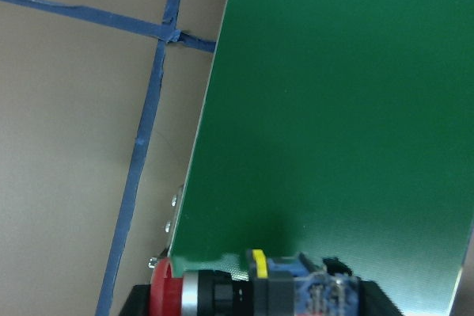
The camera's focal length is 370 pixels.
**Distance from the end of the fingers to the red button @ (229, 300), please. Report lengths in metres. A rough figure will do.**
0.03

